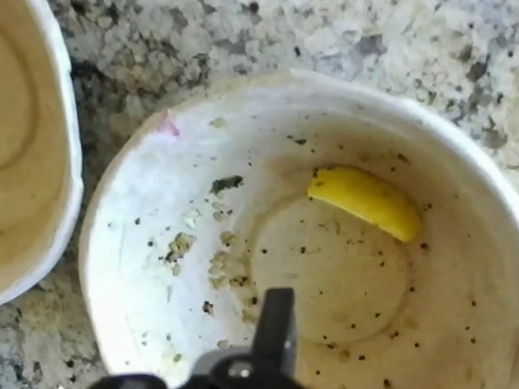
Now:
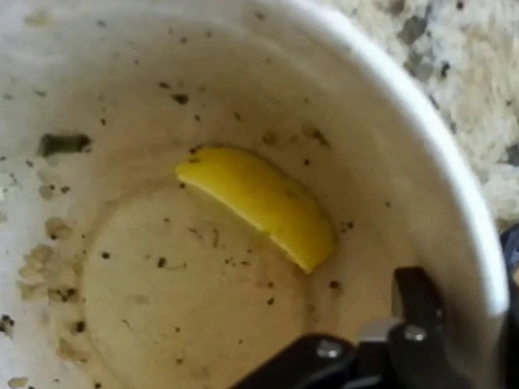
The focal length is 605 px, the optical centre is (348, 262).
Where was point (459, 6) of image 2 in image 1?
[509, 54]
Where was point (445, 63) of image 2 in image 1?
[500, 94]
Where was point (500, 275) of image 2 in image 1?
out of view
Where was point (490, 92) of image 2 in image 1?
out of view
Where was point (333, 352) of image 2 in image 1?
on the gripper
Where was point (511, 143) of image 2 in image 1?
out of view
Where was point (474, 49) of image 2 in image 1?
out of view
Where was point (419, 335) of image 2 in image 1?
on the gripper
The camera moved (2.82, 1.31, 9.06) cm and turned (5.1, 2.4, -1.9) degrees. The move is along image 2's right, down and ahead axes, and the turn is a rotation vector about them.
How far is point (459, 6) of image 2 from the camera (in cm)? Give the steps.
Match in image 1: (509, 54)
Lens distortion: small
Without the rotation = (509, 54) rotated by (-5.1, -2.4, 1.9) degrees = (484, 119)
Disparity in y = 119 - 6 = 113 px
Pixels from centre = 119 - 262 = -143 px
Depth = (focal length * move down - pixels from centre * move ahead) / disparity = (605 * 1.31 - (-143) * 9.06) / 113 = (792.55 - (-1295.58)) / 113 = 2088.13 / 113 = 18.5 cm
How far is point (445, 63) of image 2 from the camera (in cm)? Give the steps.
Match in image 1: (500, 94)
Lens distortion: small
Without the rotation = (500, 94) rotated by (-5.1, -2.4, 1.9) degrees = (475, 157)
Disparity in y = 157 - 63 = 94 px
Pixels from centre = 157 - 262 = -105 px
Depth = (focal length * move down - pixels from centre * move ahead) / disparity = (605 * 1.31 - (-105) * 9.06) / 94 = (792.55 - (-951.3)) / 94 = 1743.85 / 94 = 18.6 cm
